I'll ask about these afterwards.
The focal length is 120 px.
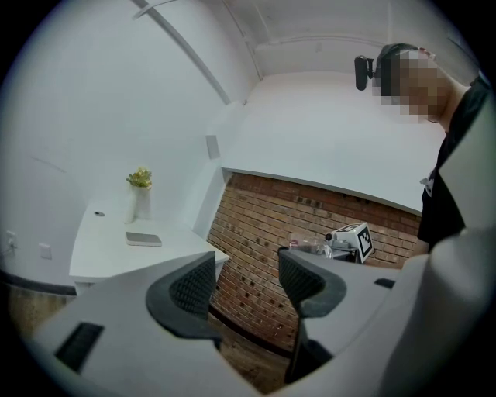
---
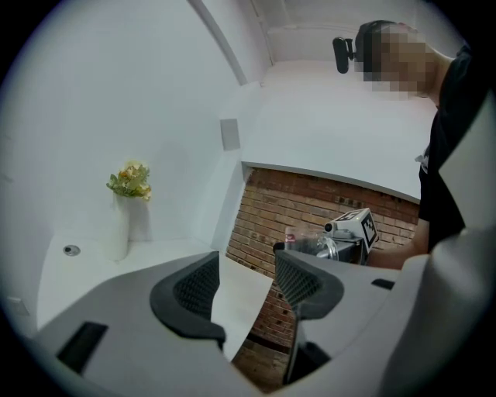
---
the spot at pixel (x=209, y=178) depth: 0.802 meters
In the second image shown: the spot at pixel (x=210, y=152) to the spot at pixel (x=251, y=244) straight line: 0.723 meters
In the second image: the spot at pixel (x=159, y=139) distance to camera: 0.446 meters
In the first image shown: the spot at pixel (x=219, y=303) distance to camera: 0.863 meters
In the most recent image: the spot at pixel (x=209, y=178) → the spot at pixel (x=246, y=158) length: 0.307 meters
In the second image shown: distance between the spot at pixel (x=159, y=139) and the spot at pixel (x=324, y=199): 1.024 meters
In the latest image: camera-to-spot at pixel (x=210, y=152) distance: 0.758 meters
